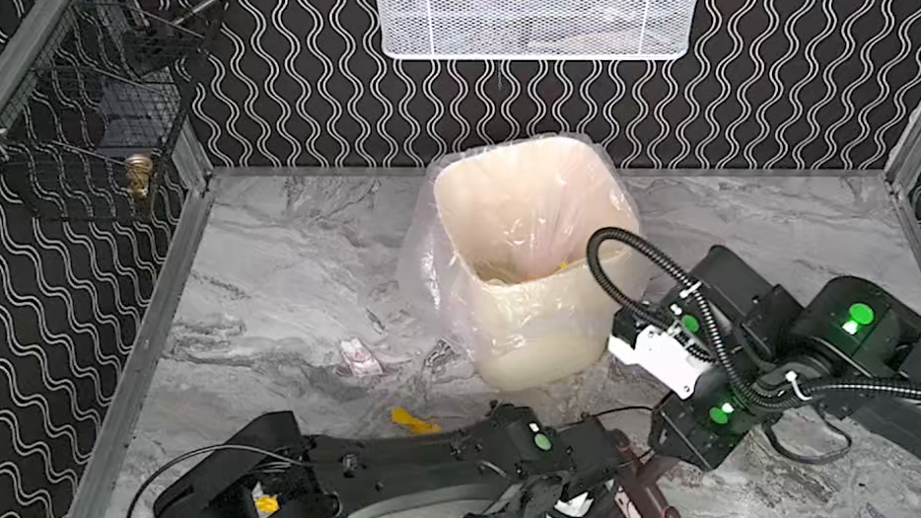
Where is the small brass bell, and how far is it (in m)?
(139, 166), 0.831 m
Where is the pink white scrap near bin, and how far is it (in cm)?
(361, 360), 99.7 cm
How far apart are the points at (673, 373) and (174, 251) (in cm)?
89.6
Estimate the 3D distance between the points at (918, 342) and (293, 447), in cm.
40.6
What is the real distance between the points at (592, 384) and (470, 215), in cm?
27.9
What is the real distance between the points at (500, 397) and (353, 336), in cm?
22.5
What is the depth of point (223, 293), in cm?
107.2
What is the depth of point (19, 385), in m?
0.82
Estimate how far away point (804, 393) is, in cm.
47.5
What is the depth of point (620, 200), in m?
0.84
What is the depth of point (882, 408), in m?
0.45
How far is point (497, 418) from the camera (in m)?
0.61
